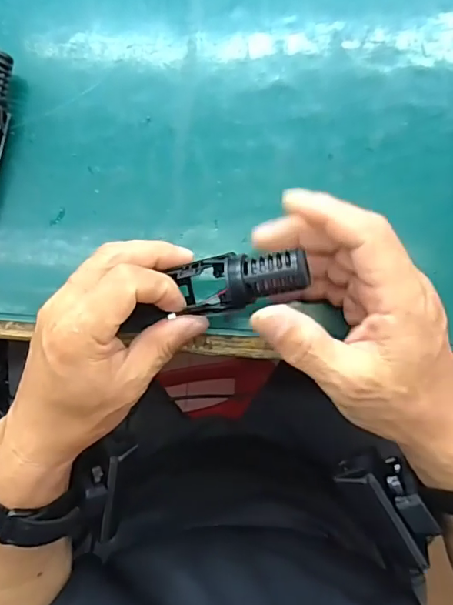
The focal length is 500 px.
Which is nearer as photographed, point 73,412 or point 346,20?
point 73,412

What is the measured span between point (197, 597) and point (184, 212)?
0.780 feet

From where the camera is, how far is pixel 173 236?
1.126 ft

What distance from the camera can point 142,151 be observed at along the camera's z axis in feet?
1.14

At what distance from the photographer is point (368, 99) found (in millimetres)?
348

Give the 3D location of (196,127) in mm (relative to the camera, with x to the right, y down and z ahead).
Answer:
(-23, -120, 346)

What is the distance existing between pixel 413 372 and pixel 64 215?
241 millimetres

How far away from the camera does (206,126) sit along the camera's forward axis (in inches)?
13.65

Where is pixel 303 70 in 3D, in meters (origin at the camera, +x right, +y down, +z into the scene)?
(0.049, -0.155, 0.349)

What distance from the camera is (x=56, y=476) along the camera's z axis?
0.28 meters

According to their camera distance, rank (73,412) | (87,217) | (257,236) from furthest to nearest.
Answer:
(87,217)
(257,236)
(73,412)

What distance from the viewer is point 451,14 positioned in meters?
0.35

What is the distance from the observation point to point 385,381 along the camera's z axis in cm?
25.7

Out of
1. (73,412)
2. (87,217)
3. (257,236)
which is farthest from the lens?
(87,217)

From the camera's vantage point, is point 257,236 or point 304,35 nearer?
point 257,236

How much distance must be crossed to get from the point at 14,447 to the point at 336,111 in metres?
0.29

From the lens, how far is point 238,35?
1.151 ft

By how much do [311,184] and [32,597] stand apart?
323 mm

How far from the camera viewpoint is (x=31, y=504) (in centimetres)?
27.7

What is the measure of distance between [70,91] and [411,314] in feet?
0.89

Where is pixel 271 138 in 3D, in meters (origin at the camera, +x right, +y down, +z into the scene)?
(0.027, -0.110, 0.346)

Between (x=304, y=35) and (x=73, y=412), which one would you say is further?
(x=304, y=35)

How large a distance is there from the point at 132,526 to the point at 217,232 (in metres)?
0.23
